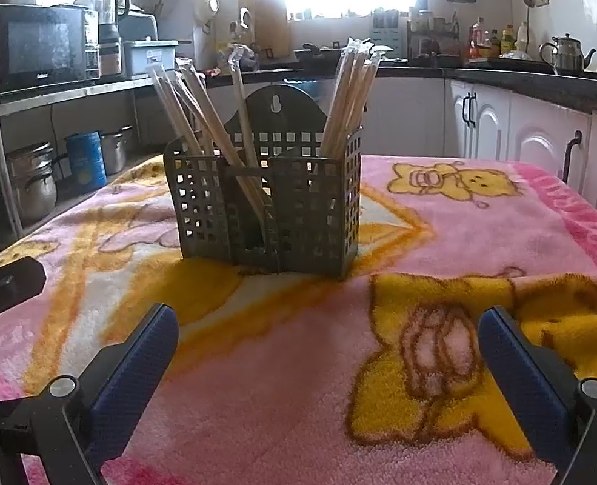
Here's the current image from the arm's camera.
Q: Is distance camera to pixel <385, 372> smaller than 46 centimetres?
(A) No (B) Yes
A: (B)
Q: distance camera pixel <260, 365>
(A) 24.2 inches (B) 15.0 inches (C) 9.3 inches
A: (C)
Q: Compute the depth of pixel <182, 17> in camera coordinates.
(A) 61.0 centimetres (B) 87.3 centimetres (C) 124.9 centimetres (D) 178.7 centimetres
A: (D)
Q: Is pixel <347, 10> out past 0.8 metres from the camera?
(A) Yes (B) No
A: (A)
